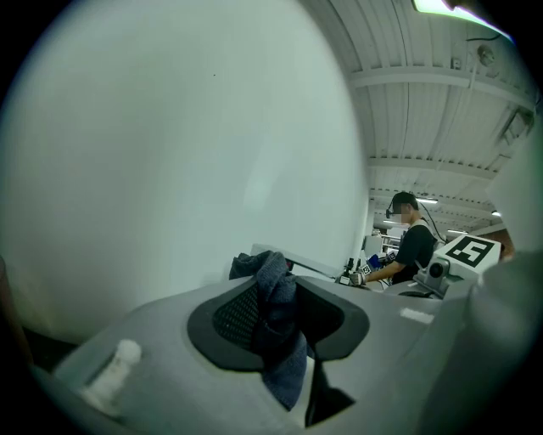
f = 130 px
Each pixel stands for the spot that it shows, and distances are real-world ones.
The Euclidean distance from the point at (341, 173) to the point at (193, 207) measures 65.0 cm.
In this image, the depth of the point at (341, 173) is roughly 57.6 cm.
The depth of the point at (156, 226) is 10.1 cm.
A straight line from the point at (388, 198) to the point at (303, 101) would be 463.9 cm long.
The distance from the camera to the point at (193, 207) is 12.8 cm.
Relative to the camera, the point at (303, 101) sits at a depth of 26.5 cm.
